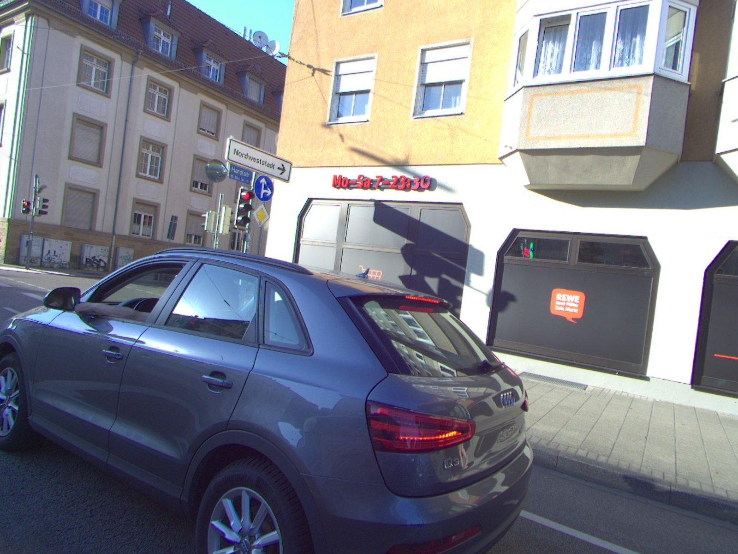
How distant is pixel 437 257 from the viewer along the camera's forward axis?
400 inches

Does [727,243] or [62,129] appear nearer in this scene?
[727,243]

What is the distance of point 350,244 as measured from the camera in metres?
11.5

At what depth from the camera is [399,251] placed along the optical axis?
10.7 meters

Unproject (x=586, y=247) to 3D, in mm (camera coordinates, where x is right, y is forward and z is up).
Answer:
(4443, 9041, 575)

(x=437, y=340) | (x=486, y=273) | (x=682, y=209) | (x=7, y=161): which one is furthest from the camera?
(x=7, y=161)

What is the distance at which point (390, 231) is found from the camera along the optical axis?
35.6ft

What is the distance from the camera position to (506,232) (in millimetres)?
9274

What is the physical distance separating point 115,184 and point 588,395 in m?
26.0

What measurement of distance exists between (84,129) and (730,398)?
28331 mm

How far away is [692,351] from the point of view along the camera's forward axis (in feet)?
24.3

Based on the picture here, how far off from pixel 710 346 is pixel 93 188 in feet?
89.4

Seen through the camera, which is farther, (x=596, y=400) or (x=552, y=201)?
(x=552, y=201)

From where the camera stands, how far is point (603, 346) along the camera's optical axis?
8.20 metres

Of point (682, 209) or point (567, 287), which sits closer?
point (682, 209)

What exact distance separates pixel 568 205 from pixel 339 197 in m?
5.57

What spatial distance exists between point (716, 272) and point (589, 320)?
2152 mm

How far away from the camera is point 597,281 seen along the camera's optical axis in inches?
328

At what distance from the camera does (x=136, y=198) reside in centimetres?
2665

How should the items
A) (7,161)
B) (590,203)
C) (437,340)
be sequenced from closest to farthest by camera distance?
(437,340) < (590,203) < (7,161)

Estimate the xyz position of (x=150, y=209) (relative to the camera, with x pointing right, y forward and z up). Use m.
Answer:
(-12.65, 27.49, 3.75)

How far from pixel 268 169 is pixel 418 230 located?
377 centimetres

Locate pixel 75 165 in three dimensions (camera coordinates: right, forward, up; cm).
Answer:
(-1472, 2411, 541)
